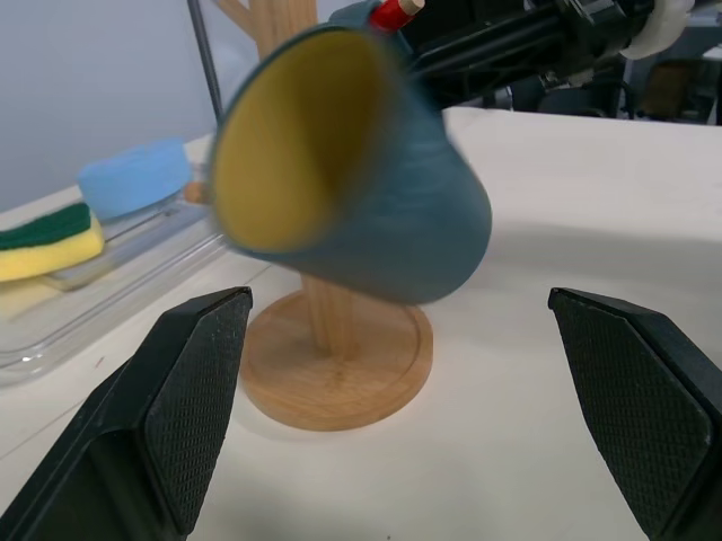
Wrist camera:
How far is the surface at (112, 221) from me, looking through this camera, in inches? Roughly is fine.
19 inches
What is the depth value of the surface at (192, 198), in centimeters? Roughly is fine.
49 centimeters
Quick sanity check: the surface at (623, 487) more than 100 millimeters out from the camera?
No
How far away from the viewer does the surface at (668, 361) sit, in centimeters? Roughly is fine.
7 centimeters
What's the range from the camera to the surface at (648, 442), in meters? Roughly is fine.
0.07 meters
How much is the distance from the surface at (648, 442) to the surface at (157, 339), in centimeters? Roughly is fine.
8 centimeters
